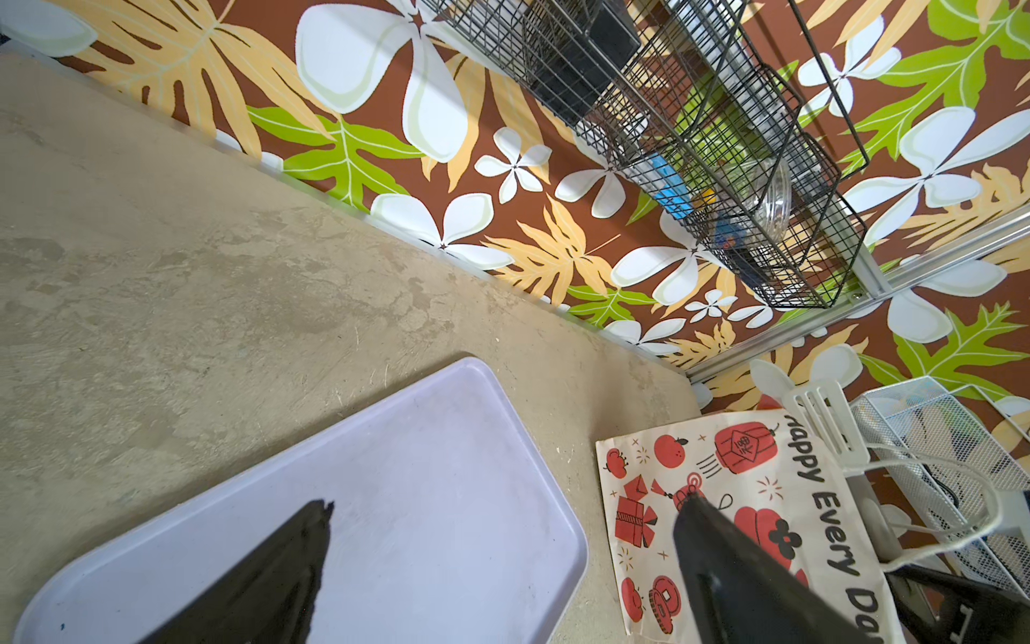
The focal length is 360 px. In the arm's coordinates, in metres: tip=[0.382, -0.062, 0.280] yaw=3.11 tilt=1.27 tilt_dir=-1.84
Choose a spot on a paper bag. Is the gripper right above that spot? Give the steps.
Paper bag: pixel (749, 459)
Where the gripper would land: (282, 602)
Gap right in the picture ~ 0.353 m
Gap up in the picture ~ 0.114 m
Picture right, in the arm's axes = (cos(yaw), sin(yaw)) = (cos(3.11), sin(3.11)) = (-1.000, 0.032)
Picture up, in the arm's axes = (-sin(yaw), cos(yaw)) = (-0.032, -1.000)
Move = gap right * picture right + gap up * picture up = 0.353 * (-1.000, 0.032) + 0.114 * (-0.032, -1.000) = (-0.357, -0.103) m
Target = tip + move = (0.382, -0.062) + (-0.357, -0.103) = (0.025, -0.165) m
Distance to move = sqrt((-0.357)**2 + (-0.103)**2) = 0.372 m
Lined up (within 0.02 m)? 0.372 >= 0.02, so no
